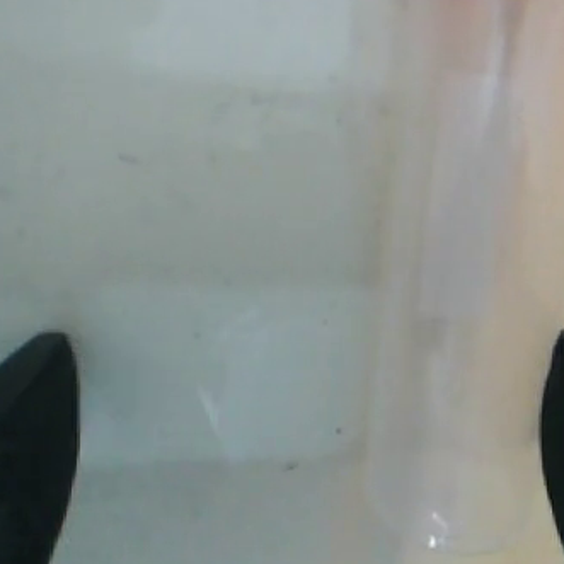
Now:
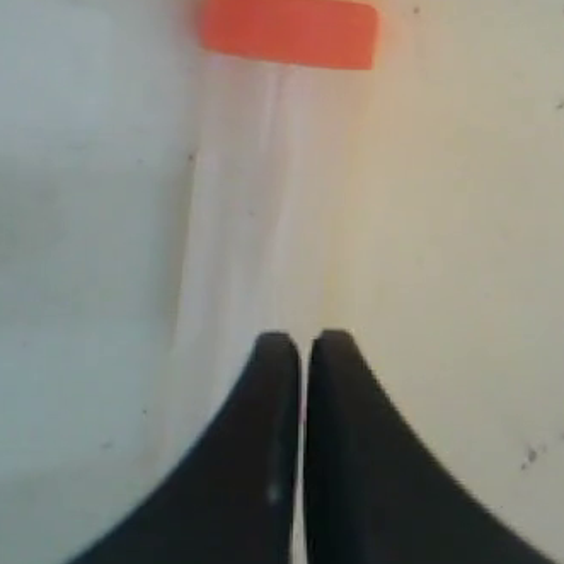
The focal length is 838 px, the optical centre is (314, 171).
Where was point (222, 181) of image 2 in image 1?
[432, 119]
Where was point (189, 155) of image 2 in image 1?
[388, 84]
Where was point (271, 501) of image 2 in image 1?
on the gripper
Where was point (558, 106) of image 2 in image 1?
out of view
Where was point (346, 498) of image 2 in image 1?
on the gripper
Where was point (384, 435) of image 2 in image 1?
on the gripper
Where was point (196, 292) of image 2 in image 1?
[396, 262]
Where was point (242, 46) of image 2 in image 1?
out of view
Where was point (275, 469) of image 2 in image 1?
on the gripper
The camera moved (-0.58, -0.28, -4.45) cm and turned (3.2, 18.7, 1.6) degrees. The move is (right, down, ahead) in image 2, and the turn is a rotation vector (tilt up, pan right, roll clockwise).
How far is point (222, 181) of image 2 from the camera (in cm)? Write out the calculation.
Same point in image 1: (432, 119)
Lens distortion: small
With the camera's turn undone = (432, 119) rotated by (-3.2, -18.7, -1.6) degrees = (155, 167)
Shift in x = 155 - 222 = -67 px
Pixels from centre = 155 - 314 = -159 px
Depth = (focal length * move right - pixels from centre * move ahead) / shift = (838 * (-0.58) - (-159) * (-4.45)) / (-67) = (-486.04 - 707.55) / (-67) = -1193.59 / (-67) = 17.8 cm
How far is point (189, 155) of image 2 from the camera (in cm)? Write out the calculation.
Same point in image 1: (388, 84)
Lens distortion: small
With the camera's turn undone = (388, 84) rotated by (-3.2, -18.7, -1.6) degrees = (109, 132)
Shift in x = 109 - 189 = -80 px
Pixels from centre = 109 - 314 = -205 px
Depth = (focal length * move right - pixels from centre * move ahead) / shift = (838 * (-0.58) - (-205) * (-4.45)) / (-80) = (-486.04 - 912.25) / (-80) = -1398.29 / (-80) = 17.5 cm
